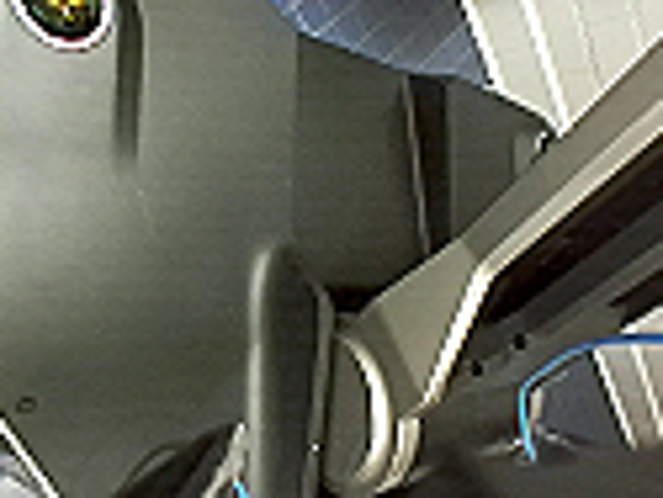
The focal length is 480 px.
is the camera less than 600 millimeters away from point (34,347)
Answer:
Yes
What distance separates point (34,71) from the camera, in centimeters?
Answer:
26 centimeters
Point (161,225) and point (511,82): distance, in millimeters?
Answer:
897 millimeters
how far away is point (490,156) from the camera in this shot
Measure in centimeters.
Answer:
53 centimeters
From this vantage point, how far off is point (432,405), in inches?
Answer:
11 inches
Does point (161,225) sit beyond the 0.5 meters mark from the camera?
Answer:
No
